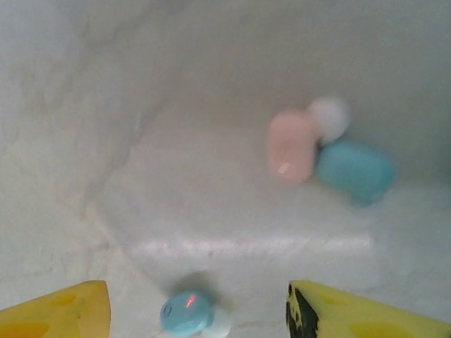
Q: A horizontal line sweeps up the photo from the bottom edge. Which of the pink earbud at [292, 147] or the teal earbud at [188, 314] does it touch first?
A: the teal earbud
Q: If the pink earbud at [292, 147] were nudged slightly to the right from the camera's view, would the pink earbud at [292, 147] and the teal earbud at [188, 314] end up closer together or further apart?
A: further apart
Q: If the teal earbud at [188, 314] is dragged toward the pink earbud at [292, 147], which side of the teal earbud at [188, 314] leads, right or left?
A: right
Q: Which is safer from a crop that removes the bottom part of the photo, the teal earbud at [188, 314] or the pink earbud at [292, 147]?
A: the pink earbud
